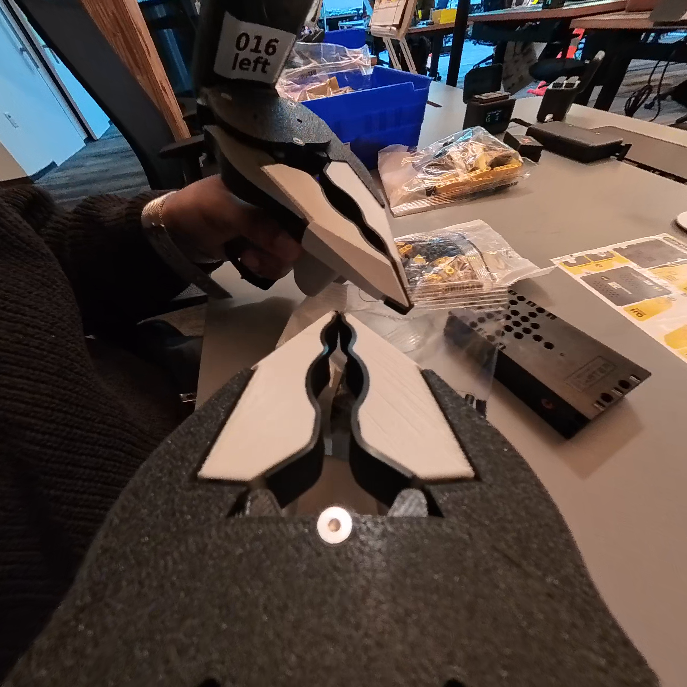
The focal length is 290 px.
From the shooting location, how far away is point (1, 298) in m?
0.159

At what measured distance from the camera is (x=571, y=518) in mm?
145

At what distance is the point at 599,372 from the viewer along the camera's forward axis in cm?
16.9

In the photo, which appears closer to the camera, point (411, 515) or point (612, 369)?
point (411, 515)

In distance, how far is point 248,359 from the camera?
23.2 centimetres

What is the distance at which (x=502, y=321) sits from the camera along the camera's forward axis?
20.3 cm

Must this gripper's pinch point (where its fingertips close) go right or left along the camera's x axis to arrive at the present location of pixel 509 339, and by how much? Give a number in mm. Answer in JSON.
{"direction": "right", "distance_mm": 111}

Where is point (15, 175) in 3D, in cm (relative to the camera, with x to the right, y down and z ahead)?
(-323.5, -165.7, 284.3)

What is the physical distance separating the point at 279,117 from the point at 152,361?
0.270 m

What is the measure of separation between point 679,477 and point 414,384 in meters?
0.177

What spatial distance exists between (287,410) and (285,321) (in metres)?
0.186

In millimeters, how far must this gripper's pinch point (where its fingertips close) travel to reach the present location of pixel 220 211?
114

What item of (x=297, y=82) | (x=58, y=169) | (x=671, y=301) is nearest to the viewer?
(x=671, y=301)

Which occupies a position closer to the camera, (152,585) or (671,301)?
(152,585)

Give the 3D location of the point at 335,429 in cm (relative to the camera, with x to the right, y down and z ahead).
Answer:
(-0.5, 5.6, 18.5)

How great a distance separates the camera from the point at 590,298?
9.57 inches

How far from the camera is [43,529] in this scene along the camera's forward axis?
14.4 cm

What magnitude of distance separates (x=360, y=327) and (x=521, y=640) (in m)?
0.094

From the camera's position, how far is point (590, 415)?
0.153m

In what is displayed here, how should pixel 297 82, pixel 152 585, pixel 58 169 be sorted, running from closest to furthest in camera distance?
pixel 152 585, pixel 297 82, pixel 58 169

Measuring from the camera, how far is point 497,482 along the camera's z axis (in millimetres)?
63

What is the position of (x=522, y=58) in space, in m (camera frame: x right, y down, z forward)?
(1.543, -2.460, 2.488)

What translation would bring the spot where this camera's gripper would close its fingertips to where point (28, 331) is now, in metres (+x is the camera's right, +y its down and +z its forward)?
(-0.176, 0.008, 0.009)

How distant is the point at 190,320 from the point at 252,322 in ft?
2.700

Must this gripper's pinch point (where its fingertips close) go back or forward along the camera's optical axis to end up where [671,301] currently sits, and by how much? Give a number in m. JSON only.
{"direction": "forward", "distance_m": 0.080}

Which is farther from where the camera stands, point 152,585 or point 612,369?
point 612,369

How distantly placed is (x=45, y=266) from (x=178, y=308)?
17.2cm
